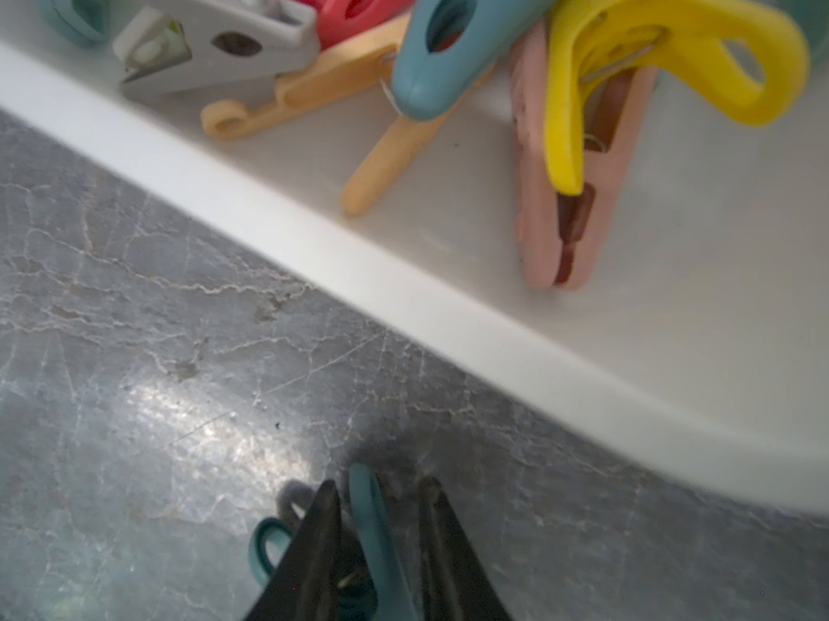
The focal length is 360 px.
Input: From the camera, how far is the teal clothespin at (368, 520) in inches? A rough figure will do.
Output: 4
